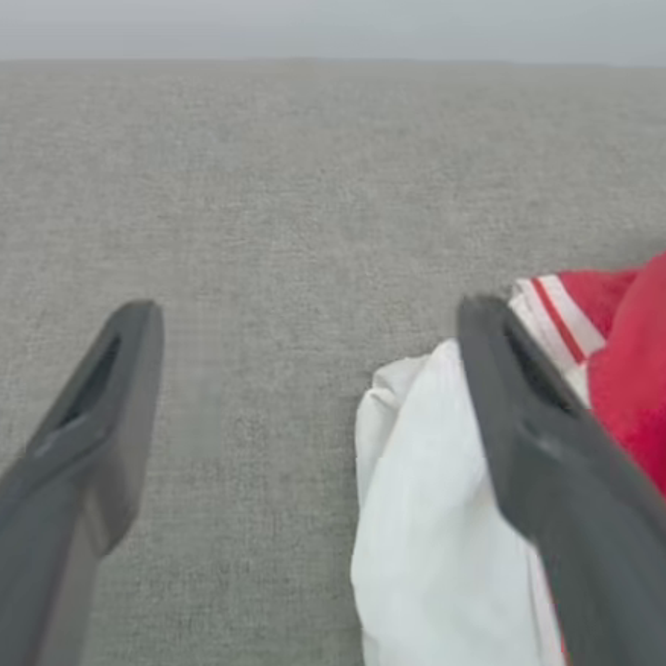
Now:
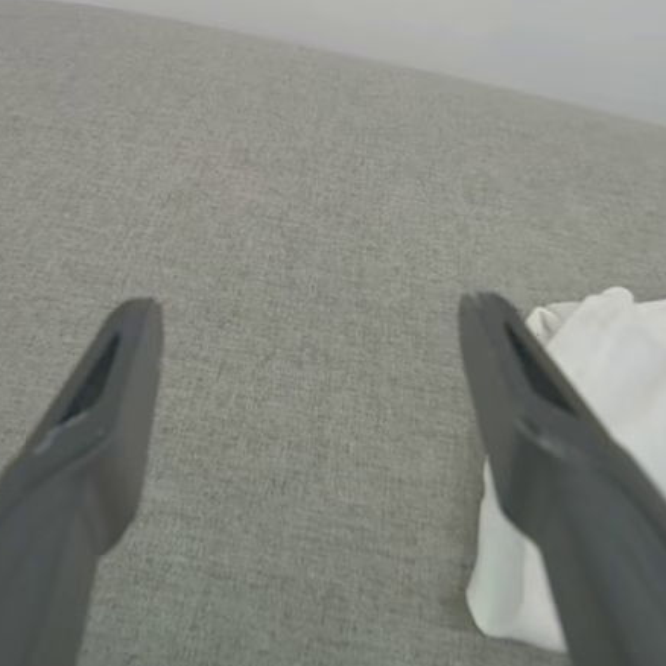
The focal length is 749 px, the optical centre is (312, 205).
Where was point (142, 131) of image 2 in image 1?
[10, 234]
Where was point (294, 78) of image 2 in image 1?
[162, 120]
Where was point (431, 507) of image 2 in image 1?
[330, 613]
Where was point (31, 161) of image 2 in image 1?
out of view
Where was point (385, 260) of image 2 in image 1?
[267, 336]
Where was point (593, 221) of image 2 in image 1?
[474, 228]
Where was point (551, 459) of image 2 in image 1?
on the gripper
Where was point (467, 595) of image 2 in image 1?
out of view
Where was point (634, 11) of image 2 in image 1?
out of view
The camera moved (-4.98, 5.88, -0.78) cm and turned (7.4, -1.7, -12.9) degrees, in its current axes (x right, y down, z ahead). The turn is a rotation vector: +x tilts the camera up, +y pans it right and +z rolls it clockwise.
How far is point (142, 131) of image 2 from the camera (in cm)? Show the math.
Same point in image 1: (10, 234)
Lens distortion: small
Corrected for the turn = (10, 234) rotated by (-7.4, 1.7, 12.9) degrees = (24, 264)
Disparity in y = 264 - 131 = 133 px
Pixels from centre = 264 - 205 = 59 px
Depth = (focal length * move down - pixels from centre * move ahead) / disparity = (749 * 5.88 - 59 * (-0.78)) / 133 = (4404.12 - (-46.02)) / 133 = 4450.14 / 133 = 33.5 cm
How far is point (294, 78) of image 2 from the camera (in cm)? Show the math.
Same point in image 1: (162, 120)
Lens distortion: small
Corrected for the turn = (162, 120) rotated by (-7.4, 1.7, 12.9) degrees = (198, 188)
Disparity in y = 188 - 78 = 110 px
Pixels from centre = 188 - 205 = -17 px
Depth = (focal length * move down - pixels from centre * move ahead) / disparity = (749 * 5.88 - (-17) * (-0.78)) / 110 = (4404.12 - 13.26) / 110 = 4390.86 / 110 = 39.9 cm
